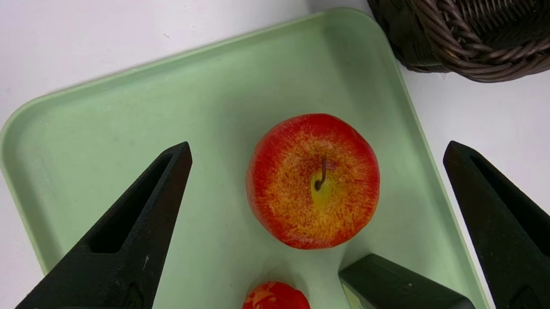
(1) Quick check: how far is the pale green tray @ (112, 123) from pixel (59, 190)? (in centimetres) Round it. Format: JSON
Solution: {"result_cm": 5}
(2) Give me the depth of the pale green tray @ (112, 123). (in centimetres) Round it. Format: JSON
Solution: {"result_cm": 22}
(3) Along the viewing direction, how far away is pixel (305, 46)? (in centimetres) Round it. Format: JSON
Solution: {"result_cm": 25}
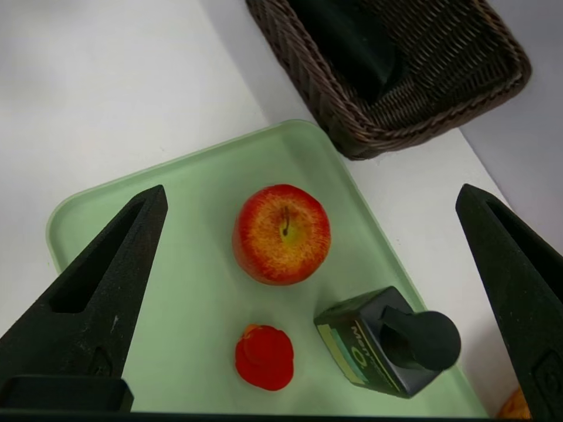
(4) Quick check: how far is the bottle @ (397, 346) from the black pouch @ (353, 46)? (in centimetres) Round it. Format: JSON
Solution: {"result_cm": 29}
(5) Give me the depth of the black pouch @ (353, 46). (in centimetres) Round it. Format: JSON
Solution: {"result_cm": 38}
(6) Along the viewing direction, how far away is the apple @ (282, 234)? (in centimetres) Round it. Format: JSON
Solution: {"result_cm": 29}
